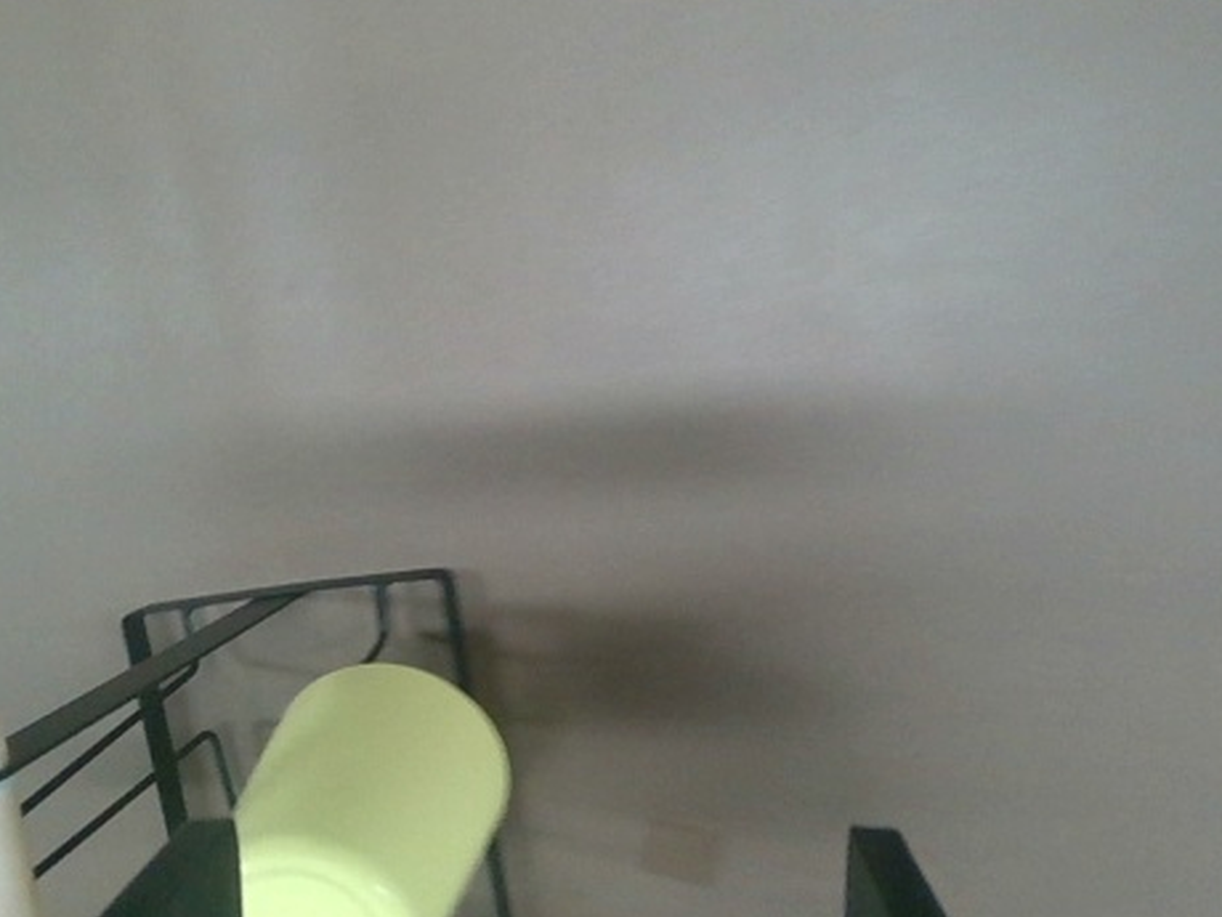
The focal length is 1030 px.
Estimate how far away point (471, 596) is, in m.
0.39
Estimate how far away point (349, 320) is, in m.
0.38
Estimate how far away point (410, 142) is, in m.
0.37
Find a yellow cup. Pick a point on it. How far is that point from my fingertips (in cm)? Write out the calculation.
Where the fingertips would meet: at (552, 849), depth ≈ 16.4 cm
Yellow cup: at (367, 809), depth ≈ 25.9 cm
Forward = object depth − fingertip depth = 25.9 − 16.4 = 9.5 cm
Right of the fingertips ≈ -5.3 cm
Down from the fingertips ≈ 2.5 cm
Total distance = √(forward² + right² + down²) = √(9.5² + (-5.3)² + 2.5²) = 11.2 cm
